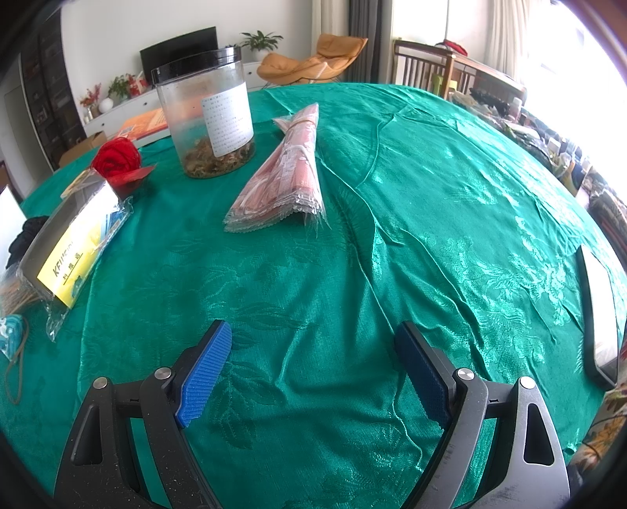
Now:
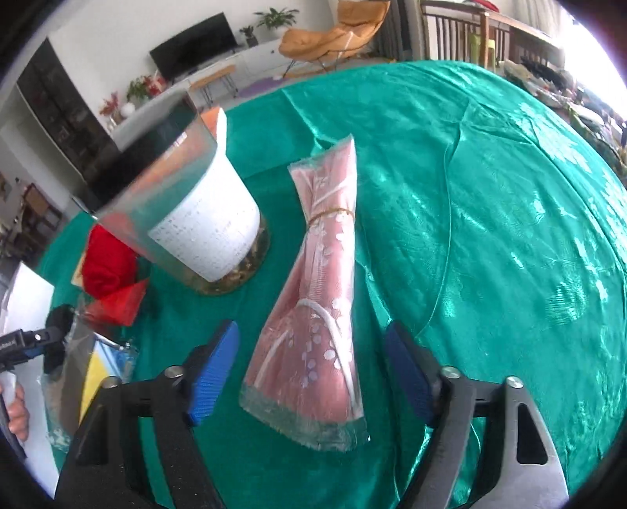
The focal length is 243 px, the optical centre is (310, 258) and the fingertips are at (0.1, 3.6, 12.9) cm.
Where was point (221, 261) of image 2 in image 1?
[229, 140]
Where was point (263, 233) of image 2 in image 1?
[253, 144]
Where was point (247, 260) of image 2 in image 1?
[241, 153]
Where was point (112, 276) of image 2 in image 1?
[123, 162]
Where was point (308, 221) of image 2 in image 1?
[286, 130]
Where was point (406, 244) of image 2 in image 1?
[347, 151]
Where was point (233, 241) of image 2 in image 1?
[240, 131]
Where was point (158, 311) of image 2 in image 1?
[154, 193]
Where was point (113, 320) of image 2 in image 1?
[119, 183]
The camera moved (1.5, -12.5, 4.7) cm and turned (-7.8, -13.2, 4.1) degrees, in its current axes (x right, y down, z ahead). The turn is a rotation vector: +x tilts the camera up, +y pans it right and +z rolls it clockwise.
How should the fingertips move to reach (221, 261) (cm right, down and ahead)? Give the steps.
Same point in image 1: (229, 140)
Lens distortion: too large to triangulate
Depth ≈ 13.5 cm
Right of the camera ≈ -5.2 cm
Down from the camera ≈ 0.1 cm
From the fingertips = (right, down, depth) − fingertips = (-5.2, 0.1, 13.5) − (0.1, 3.6, 12.9) = (-5.3, -3.5, 0.6) cm
If I closed now, would that point be between the fingertips? no
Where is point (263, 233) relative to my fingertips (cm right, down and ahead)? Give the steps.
Same point in image 1: (253, 144)
Lens distortion: too large to triangulate
Depth ≈ 16.4 cm
Right of the camera = (x − centre x) × depth / focal length = (263 − 310) × 16.4 / 243 = -3.2 cm
Down from the camera = (y − centre y) × depth / focal length = (233 − 258) × 16.4 / 243 = -1.7 cm
From the fingertips = (right, down, depth) − fingertips = (-3.2, -1.7, 16.4) − (0.1, 3.6, 12.9) = (-3.3, -5.3, 3.5) cm
If I closed now, would that point be between the fingertips? no
